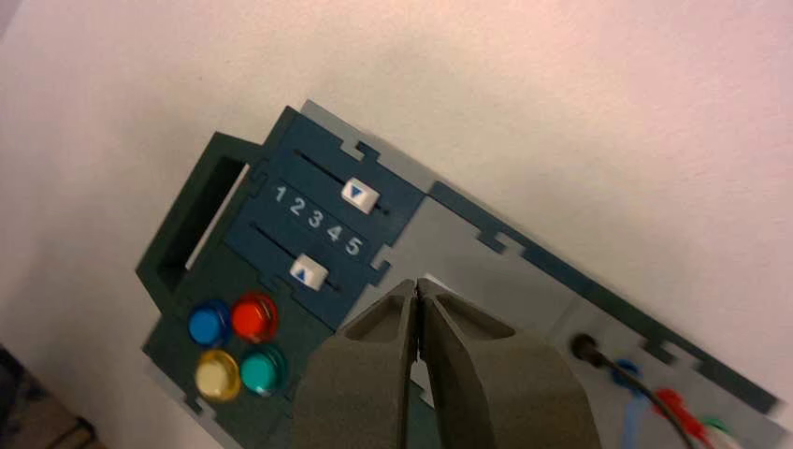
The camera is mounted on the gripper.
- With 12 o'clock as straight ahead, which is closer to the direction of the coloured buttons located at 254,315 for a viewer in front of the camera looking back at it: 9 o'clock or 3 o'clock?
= 3 o'clock
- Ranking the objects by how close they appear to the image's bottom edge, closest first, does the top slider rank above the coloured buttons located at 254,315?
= no
